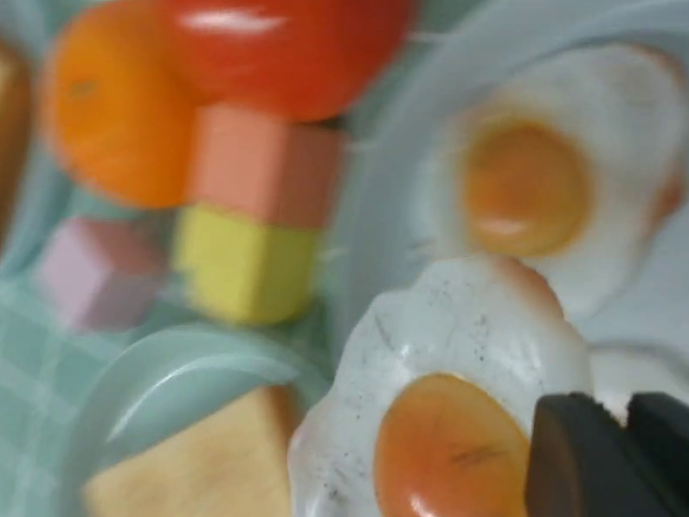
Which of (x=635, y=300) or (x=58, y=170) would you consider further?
(x=58, y=170)

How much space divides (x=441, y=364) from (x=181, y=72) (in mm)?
166

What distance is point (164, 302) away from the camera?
0.325 meters

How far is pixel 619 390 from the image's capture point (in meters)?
0.221

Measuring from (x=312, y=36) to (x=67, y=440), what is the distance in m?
0.220

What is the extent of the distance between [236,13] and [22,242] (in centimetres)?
21.0

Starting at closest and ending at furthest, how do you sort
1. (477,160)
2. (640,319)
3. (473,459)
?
1. (473,459)
2. (640,319)
3. (477,160)

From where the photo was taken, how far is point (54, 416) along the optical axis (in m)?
0.381

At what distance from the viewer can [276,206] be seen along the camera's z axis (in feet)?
0.853

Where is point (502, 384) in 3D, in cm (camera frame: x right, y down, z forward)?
(2.7, 2.1, 13.4)

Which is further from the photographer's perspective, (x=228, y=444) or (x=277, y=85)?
(x=228, y=444)

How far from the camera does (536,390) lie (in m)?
0.130

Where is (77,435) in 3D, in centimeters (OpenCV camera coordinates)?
(-11.8, 7.8, 34.1)

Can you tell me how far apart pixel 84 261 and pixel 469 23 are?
174 millimetres

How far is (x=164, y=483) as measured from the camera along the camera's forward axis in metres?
0.300

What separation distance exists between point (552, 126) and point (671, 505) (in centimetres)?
16.0

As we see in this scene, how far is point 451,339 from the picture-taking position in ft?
0.464

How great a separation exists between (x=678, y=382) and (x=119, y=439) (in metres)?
0.232

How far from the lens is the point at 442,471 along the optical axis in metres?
0.131

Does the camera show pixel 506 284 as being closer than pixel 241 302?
Yes

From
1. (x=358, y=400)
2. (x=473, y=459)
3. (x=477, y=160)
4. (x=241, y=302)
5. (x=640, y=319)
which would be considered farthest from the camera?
(x=241, y=302)

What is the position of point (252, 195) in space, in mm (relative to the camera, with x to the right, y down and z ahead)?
(-31, -21, 259)

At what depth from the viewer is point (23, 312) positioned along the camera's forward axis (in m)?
0.397
